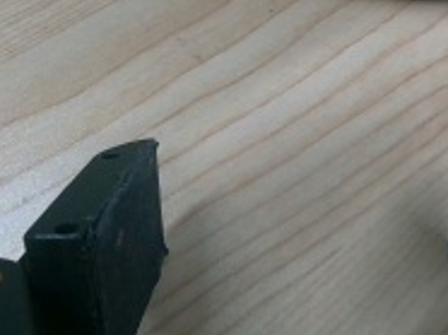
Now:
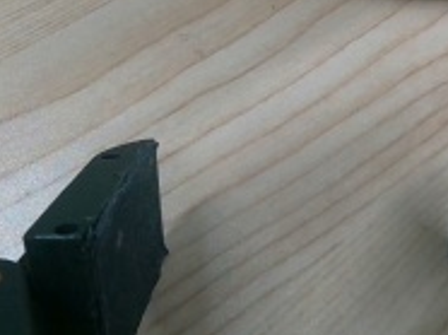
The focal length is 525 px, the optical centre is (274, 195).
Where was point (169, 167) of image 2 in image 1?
[167, 173]
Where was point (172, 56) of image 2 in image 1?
[169, 61]
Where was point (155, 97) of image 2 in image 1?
[152, 102]
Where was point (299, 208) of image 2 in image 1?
[298, 214]
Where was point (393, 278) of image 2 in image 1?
[393, 284]
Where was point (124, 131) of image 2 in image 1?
[122, 136]
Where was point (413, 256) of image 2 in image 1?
[412, 262]
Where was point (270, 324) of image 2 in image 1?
[270, 331]
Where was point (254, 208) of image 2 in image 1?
[252, 214]
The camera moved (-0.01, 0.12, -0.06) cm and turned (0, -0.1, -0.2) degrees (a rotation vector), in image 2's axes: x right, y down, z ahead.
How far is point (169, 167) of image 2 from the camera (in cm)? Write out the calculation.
Match in image 1: (167, 173)
Lens distortion: small
Without the rotation = (167, 173) rotated by (0, 0.1, 0.2) degrees = (168, 173)
Parallax in y = 173 - 167 = 6 px, too small to triangulate
Estimated depth: about 11.5 cm
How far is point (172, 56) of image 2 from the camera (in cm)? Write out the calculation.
Match in image 1: (169, 61)
Lens distortion: small
Without the rotation = (169, 61) rotated by (0, 0.1, 0.2) degrees = (170, 61)
Parallax in y = 61 - 56 = 5 px, too small to triangulate
Estimated depth: about 12.7 cm
